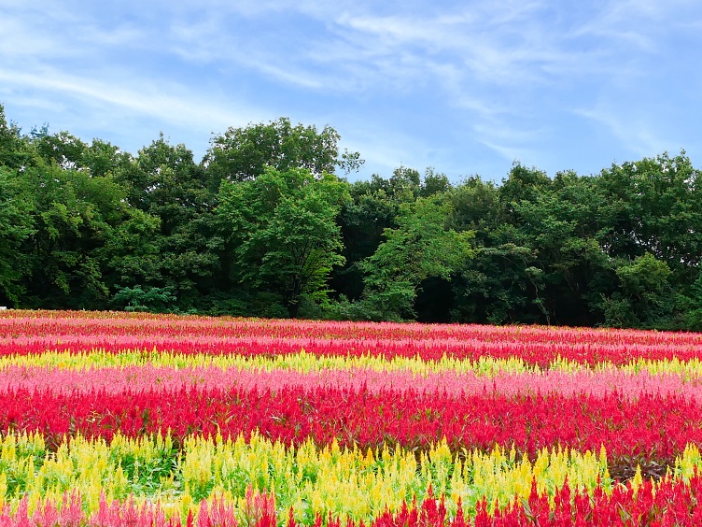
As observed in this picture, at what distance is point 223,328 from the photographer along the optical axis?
65.7 ft

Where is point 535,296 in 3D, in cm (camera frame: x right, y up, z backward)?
(867, -156, -4075)

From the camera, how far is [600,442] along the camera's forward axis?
21.6 ft

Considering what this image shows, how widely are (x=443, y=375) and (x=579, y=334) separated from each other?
1075cm

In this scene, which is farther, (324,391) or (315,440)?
(324,391)

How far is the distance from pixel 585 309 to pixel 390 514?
1483 inches

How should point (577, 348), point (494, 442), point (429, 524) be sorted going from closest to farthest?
point (429, 524), point (494, 442), point (577, 348)

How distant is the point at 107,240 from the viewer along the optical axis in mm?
41956

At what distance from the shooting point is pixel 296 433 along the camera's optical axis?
7.18 meters

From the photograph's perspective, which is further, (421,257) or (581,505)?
(421,257)

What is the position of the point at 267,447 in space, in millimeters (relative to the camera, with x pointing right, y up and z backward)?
(-584, -1310, -6358)

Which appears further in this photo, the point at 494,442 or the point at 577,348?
the point at 577,348

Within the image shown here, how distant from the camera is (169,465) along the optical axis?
677 centimetres

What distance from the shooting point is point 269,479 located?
18.9 ft

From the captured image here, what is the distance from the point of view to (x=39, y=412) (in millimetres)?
7886

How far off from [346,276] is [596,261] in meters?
12.5

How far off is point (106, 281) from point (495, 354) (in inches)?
1205

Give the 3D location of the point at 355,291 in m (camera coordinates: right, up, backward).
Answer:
(0.28, -1.39, -44.41)

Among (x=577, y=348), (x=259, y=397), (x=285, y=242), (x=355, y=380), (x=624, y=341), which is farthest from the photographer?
(x=285, y=242)

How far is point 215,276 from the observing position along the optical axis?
40.8m

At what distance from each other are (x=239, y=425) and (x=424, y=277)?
31.0 metres

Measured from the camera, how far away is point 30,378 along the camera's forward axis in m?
10.0

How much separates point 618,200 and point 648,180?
172cm
